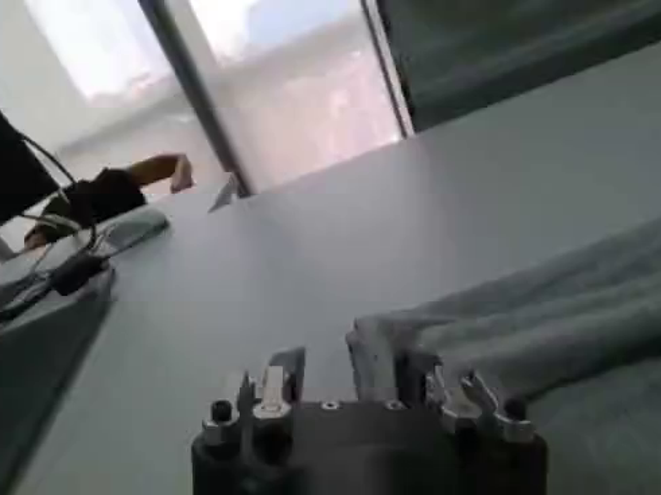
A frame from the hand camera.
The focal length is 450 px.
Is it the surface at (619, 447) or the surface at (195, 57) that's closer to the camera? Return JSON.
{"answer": "surface at (619, 447)"}
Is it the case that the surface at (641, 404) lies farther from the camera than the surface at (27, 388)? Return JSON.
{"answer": false}
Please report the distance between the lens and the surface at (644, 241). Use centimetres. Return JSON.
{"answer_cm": 25.9}
